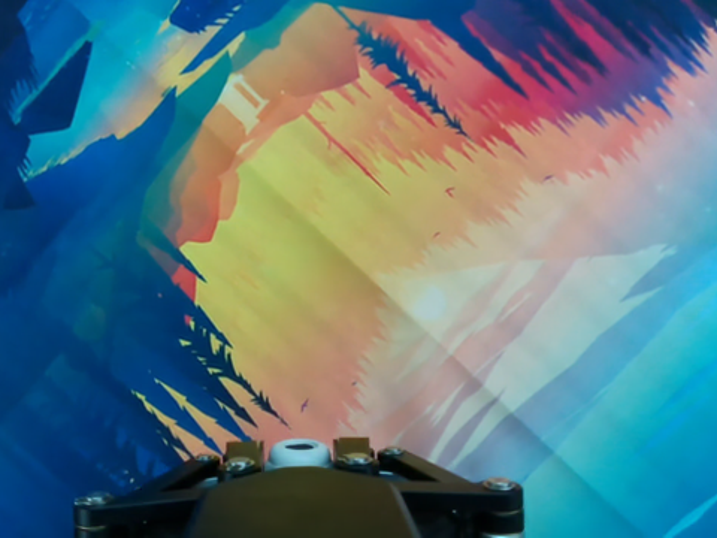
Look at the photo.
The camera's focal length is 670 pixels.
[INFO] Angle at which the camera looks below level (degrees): 85 degrees
